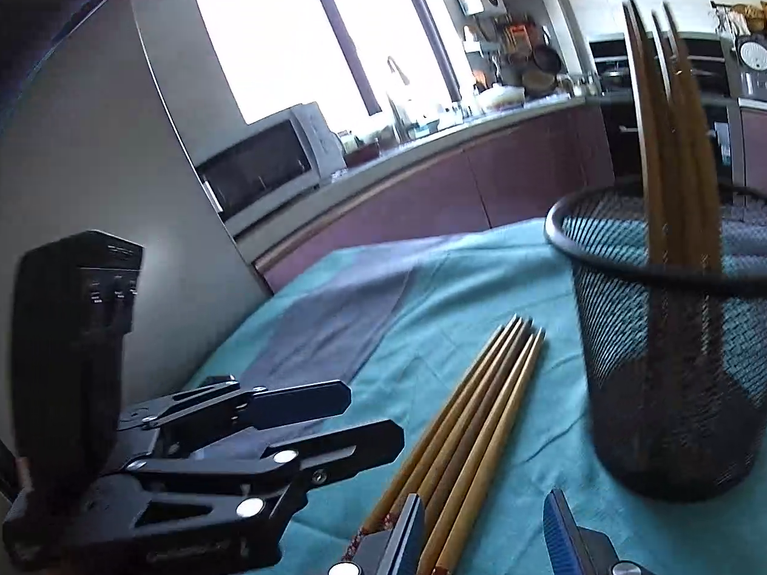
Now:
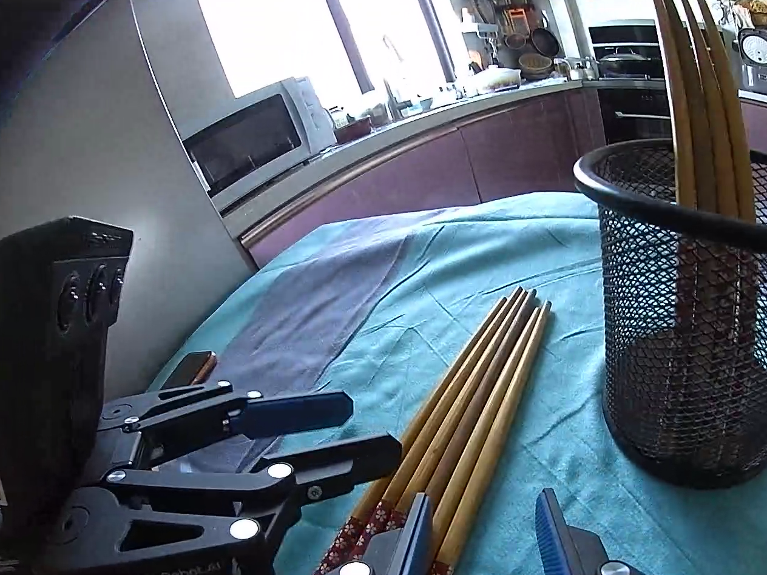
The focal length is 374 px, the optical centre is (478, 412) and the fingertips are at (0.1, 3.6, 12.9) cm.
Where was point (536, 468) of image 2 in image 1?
[526, 484]
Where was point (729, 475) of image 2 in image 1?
[703, 489]
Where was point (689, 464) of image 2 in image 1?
[664, 479]
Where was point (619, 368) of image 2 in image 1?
[597, 397]
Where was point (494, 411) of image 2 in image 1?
[490, 432]
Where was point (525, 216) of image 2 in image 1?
[524, 245]
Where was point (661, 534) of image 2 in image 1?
[638, 543]
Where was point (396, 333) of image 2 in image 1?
[404, 361]
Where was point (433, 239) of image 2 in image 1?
[438, 269]
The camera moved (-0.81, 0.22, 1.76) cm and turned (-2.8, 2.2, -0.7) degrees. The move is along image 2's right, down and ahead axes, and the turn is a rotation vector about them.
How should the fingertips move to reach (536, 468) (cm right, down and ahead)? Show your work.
Same point in image 1: (526, 484)
Lens distortion: small
Without the rotation = (526, 484) rotated by (2.8, -2.2, 0.7) degrees = (510, 465)
Disparity in x = 510 − 536 = -26 px
Pixels from centre = 510 − 478 = 32 px
Depth = (focal length × move right − pixels from centre × move ahead) / disparity = (374 × (-0.81) − 32 × 1.76) / (-26) = (-302.94 − 56.32) / (-26) = -359.26 / (-26) = 13.8 cm
Right of the camera = (x − centre x) × depth / focal length = (536 − 478) × 13.8 / 374 = 2.1 cm
Down from the camera = (y − centre y) × depth / focal length = (468 − 412) × 13.8 / 374 = 2.1 cm
Offset = (right, down, depth) − fingertips = (2.1, 2.1, 13.8) − (0.1, 3.6, 12.9) = (2.0, -1.5, 0.9) cm
Between the fingers? maybe
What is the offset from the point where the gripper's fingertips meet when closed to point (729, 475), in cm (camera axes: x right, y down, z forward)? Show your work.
Same point in image 1: (703, 489)
Lens distortion: too large to triangulate
Depth by eye ≈ 11.0 cm
Right of the camera ≈ 9.0 cm
Down from the camera ≈ 2.3 cm
Offset = (right, down, depth) − fingertips = (9.0, 2.3, 11.0) − (0.1, 3.6, 12.9) = (8.9, -1.3, -1.9) cm
Between the fingers? no
